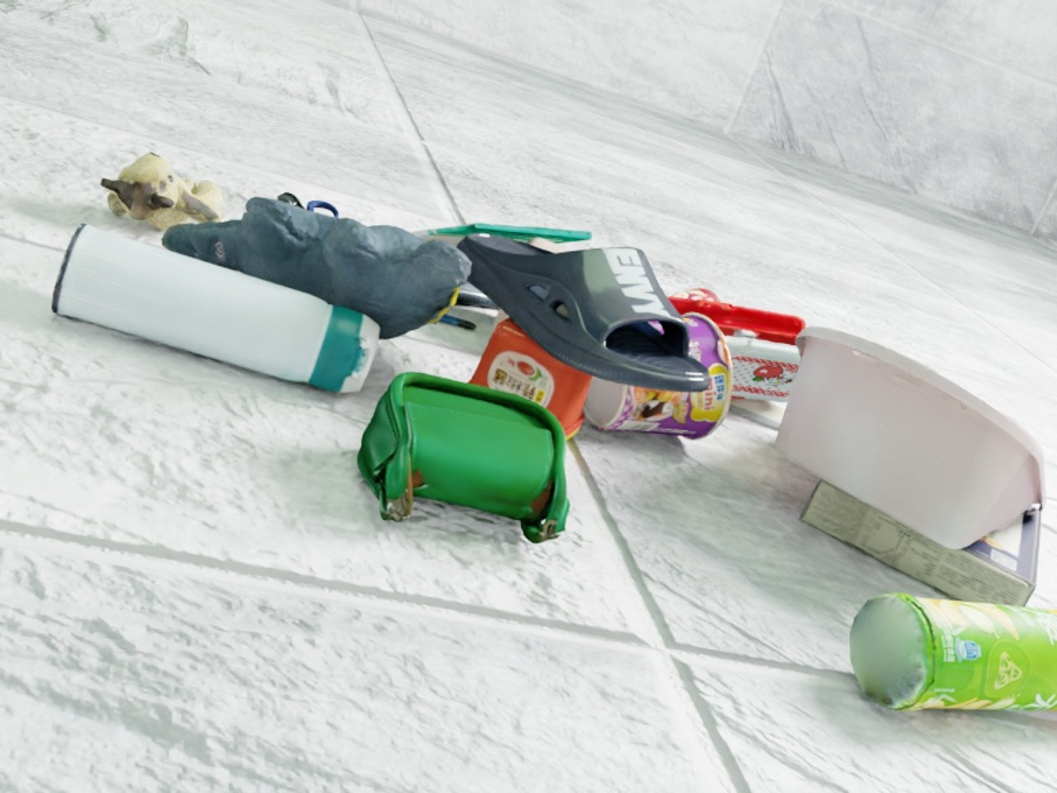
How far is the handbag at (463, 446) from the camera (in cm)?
82.1
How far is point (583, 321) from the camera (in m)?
0.928
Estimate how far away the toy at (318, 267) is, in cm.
98.7
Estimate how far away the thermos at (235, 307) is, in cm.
90.2
